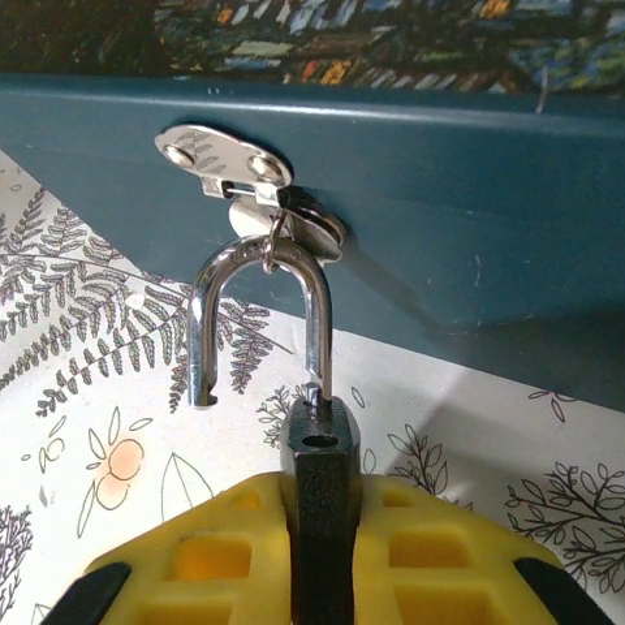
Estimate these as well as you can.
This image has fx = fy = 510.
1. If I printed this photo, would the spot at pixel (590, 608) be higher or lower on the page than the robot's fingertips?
Lower.
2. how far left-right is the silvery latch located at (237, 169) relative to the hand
Left: 0.5 inches.
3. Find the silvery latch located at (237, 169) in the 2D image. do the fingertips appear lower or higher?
Lower.
